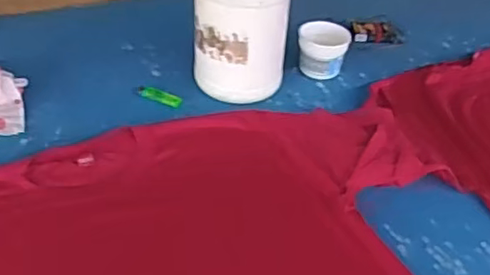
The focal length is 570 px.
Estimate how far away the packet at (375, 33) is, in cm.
120.5
